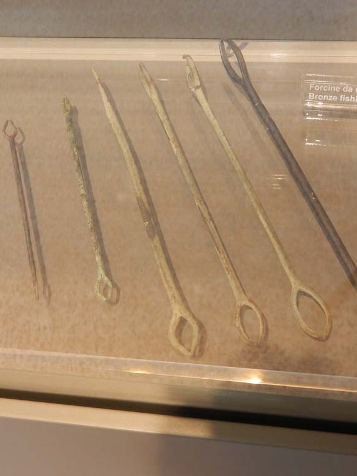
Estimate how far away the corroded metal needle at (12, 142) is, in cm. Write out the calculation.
Edge pixels: (6, 120), (39, 294)
Actual size across the line of sight ~ 9.7 cm
Apparent size = sqrt((39 - 6)**2 + (294 - 120)**2) = 177 px
Focal length ~ 790 px
Distance = focal length * actual size / apparent size = 790 * 9.7 / 177 = 43.3 cm
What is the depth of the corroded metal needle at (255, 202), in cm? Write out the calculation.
Edge pixels: (183, 54), (326, 339)
Actual size across the line of sight ~ 17.0 cm
Apparent size = sqrt((326 - 183)**2 + (339 - 54)**2) = 319 px
Distance = focal length * actual size / apparent size = 790 * 17.0 / 319 = 42.1 cm
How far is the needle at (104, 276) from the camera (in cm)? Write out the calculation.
Edge pixels: (62, 99), (109, 304)
Actual size across the line of sight ~ 11.5 cm
Apparent size = sqrt((109 - 62)**2 + (304 - 99)**2) = 210 px
Distance = focal length * actual size / apparent size = 790 * 11.5 / 210 = 43.3 cm
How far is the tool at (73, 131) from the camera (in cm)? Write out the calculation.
Edge pixels: (62, 98), (110, 304)
Actual size across the line of sight ~ 11.6 cm
Apparent size = sqrt((110 - 62)**2 + (304 - 98)**2) = 212 px
Distance = focal length * actual size / apparent size = 790 * 11.6 / 212 = 43.2 cm
